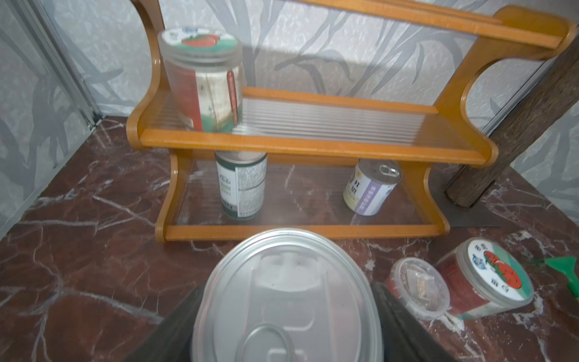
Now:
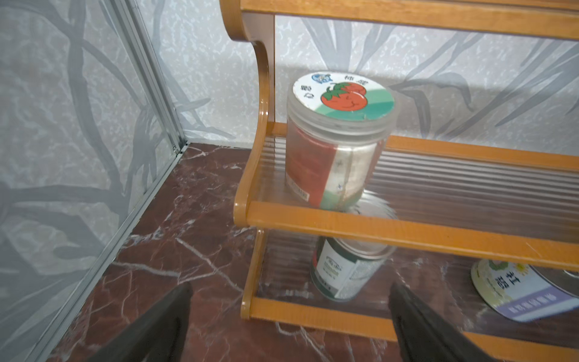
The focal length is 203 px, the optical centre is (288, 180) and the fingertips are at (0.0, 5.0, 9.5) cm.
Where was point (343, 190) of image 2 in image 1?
[214, 112]
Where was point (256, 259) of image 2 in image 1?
[170, 196]
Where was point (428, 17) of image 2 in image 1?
out of view
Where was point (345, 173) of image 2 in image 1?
[209, 96]
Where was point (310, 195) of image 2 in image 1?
[193, 121]
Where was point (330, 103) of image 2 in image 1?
[187, 42]
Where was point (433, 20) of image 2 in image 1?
out of view
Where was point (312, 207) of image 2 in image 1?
[197, 131]
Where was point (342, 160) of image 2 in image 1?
[203, 84]
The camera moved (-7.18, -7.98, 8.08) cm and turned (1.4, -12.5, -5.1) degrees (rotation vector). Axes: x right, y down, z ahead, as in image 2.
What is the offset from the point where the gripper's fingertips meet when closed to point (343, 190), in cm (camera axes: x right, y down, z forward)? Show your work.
In image 1: (214, 112)
Lens distortion: small
Without the rotation = (214, 112) rotated by (-1.4, 12.5, 5.1) degrees = (267, 117)
Disparity in x = 267 - 343 = -76 px
Pixels from centre = 267 - 288 = -21 px
Depth = (focal length × move right - pixels from centre × move ahead) / disparity = (203 × (-7.18) - (-21) × 8.08) / (-76) = (-1457.54 - (-169.68)) / (-76) = -1287.86 / (-76) = 16.9 cm
Right of the camera = (x - centre x) × depth / focal length = (343 - 288) × 16.9 / 203 = 4.6 cm
Down from the camera = (y - centre y) × depth / focal length = (190 - 180) × 16.9 / 203 = 0.8 cm
Offset = (right, down, depth) - fingertips = (4.6, 0.8, 16.9) - (0.0, 5.0, 9.5) = (4.6, -4.2, 7.4) cm
Between the fingers? no
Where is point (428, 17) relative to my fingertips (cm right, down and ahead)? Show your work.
In image 1: out of view, so can't triangulate
Depth ≈ 10.1 cm
Right of the camera ≈ 7.0 cm
Down from the camera ≈ -7.6 cm
Offset = (right, down, depth) - fingertips = (7.0, -7.6, 10.1) - (0.0, 5.0, 9.5) = (7.0, -12.6, 0.6) cm
Between the fingers? no
